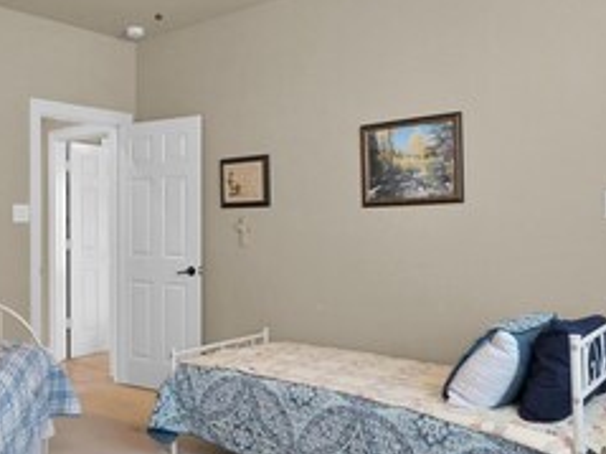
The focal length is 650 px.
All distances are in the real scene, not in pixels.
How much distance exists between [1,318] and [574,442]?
9.50 feet

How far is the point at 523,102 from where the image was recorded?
331cm

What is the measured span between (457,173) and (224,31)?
1816 millimetres

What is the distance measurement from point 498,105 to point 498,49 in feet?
0.87

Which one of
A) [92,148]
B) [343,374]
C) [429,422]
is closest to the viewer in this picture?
[429,422]

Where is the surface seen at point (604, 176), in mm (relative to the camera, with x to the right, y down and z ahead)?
(1242, -218, 3137)

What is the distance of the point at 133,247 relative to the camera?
4.61 m

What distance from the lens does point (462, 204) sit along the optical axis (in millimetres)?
3471

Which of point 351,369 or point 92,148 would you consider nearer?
point 351,369

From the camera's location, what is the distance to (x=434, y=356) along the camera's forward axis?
11.6 ft

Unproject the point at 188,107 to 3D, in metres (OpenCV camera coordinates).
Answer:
(-0.83, -0.83, 4.46)

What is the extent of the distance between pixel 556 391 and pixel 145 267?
2.89 metres

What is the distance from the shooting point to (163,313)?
451 centimetres

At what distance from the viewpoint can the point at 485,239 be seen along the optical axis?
3409mm

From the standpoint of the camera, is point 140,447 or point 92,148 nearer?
point 140,447

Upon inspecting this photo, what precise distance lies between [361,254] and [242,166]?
3.25 feet

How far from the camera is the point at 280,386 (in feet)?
9.64

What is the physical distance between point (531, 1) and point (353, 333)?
1876 mm

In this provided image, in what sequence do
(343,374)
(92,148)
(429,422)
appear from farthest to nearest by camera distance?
(92,148)
(343,374)
(429,422)

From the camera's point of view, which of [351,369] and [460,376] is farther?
[351,369]

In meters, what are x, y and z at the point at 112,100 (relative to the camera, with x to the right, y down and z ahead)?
(-1.41, -0.92, 4.57)

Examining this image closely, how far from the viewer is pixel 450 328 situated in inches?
138

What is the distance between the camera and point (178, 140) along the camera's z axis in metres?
4.48
